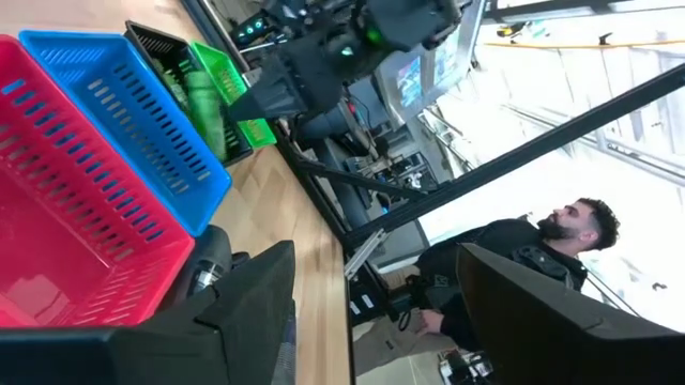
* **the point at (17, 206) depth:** 205 millimeters
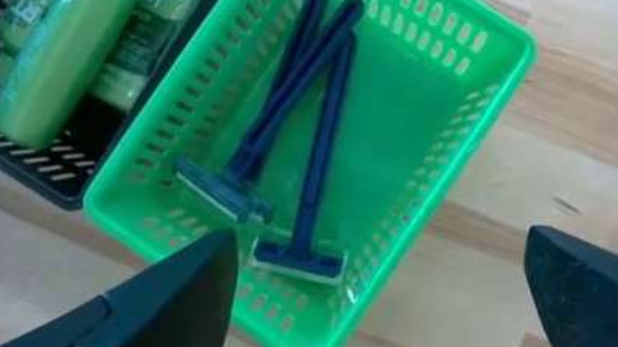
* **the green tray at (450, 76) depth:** 247 millimeters
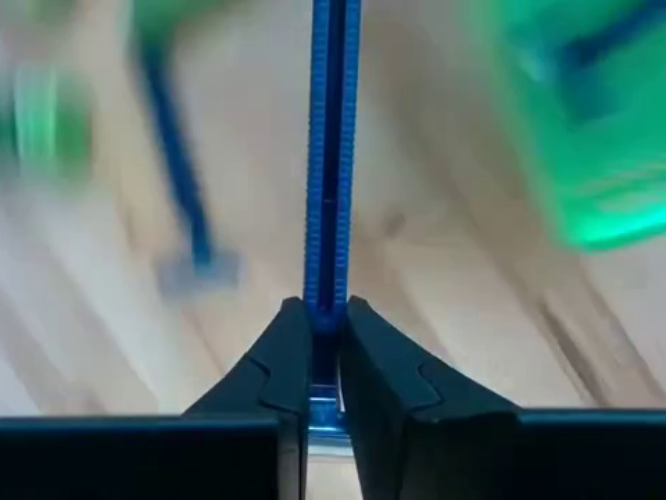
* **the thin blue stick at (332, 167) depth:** 97 millimeters
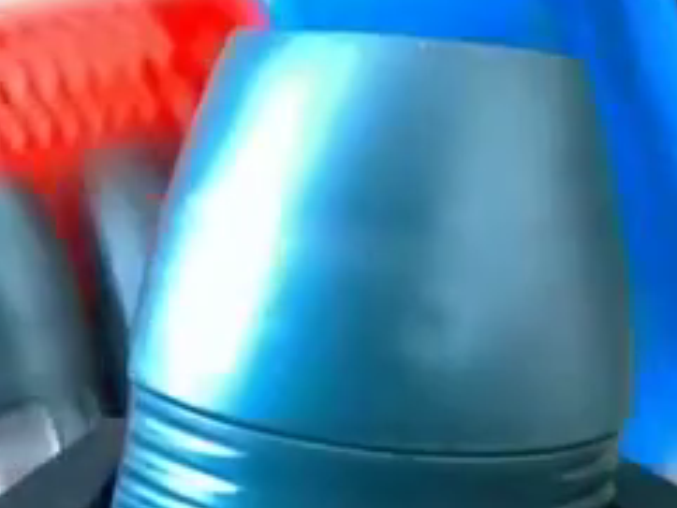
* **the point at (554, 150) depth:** 77 millimeters
